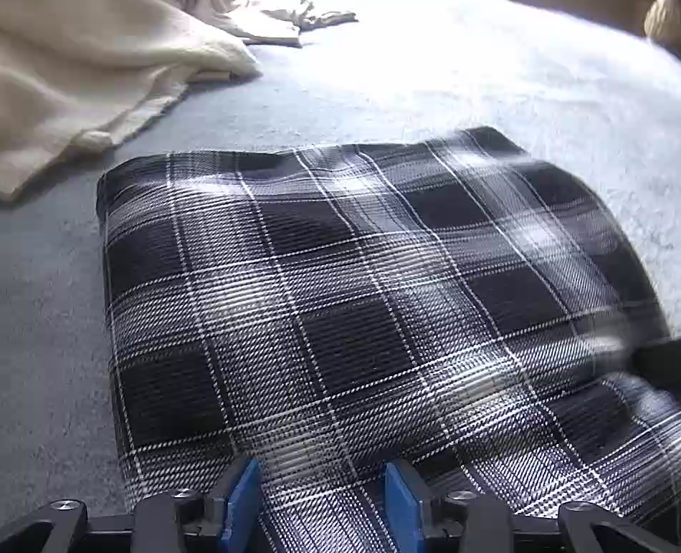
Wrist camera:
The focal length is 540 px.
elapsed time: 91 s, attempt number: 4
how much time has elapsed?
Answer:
91 seconds
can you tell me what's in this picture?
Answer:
a black and white plaid cloth lies on a soft grey surface in front of a gripper with blue-padded fingers, with a cream-coloured cloth at the upper left.
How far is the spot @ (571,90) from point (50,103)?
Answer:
0.483 m
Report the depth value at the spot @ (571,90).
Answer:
0.507 m
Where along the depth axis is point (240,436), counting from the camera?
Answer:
0.157 m
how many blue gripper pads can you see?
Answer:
there are two blue gripper pads.
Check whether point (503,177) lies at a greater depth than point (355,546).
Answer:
yes
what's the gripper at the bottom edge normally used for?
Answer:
grabbing and holding things
